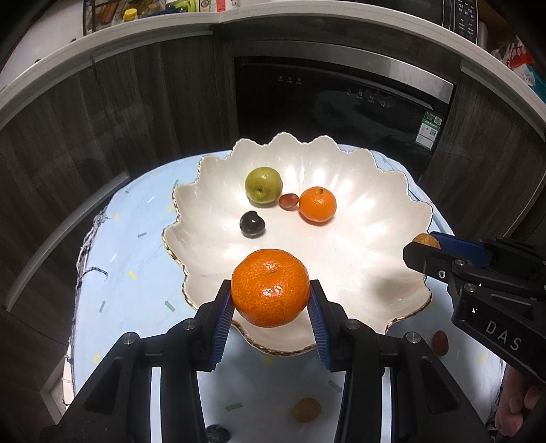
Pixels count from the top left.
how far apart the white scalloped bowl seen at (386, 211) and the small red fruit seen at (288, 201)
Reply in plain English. My estimate is 5.1 inches.
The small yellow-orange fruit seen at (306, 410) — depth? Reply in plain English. About 4.6 inches.
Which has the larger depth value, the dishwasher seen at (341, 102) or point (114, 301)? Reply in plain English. The dishwasher seen at (341, 102) is farther.
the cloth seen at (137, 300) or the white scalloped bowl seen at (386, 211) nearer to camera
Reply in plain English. The cloth is the nearer one.
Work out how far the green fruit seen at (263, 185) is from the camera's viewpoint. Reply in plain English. Close to 9.7 inches.
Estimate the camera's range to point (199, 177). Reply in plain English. Somewhere near 9.0 inches.
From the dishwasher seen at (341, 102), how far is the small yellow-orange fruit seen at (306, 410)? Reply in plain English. Close to 21.8 inches.
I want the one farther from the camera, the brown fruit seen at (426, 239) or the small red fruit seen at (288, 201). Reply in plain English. The small red fruit is farther.
